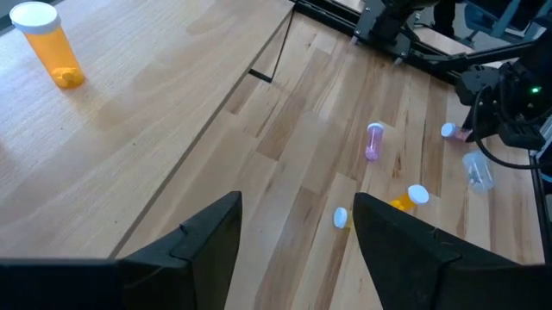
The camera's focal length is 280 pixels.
> A person facing toward the camera: which side of the white cap at (35, 18) is the pink bottle at (373, 153) on for them, right or left?
left
> Would the pink bottle at (373, 153) sit on the right once the photo is rotated through 180 degrees?
no
> Say the white cap at (35, 18) is blown rightward. Does it drift toward the edge or the middle of the image?
the middle
